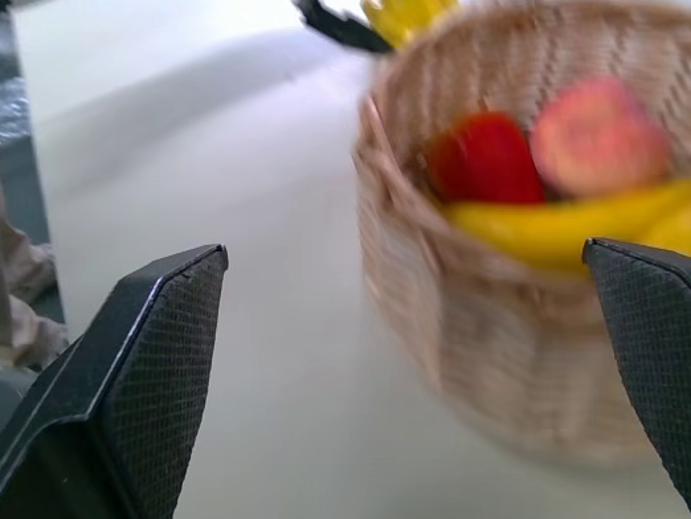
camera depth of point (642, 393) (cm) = 8.4
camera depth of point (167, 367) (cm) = 7.3
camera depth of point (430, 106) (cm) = 25.7
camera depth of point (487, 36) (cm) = 25.4
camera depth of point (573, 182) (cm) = 25.0
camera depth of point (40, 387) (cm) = 6.2
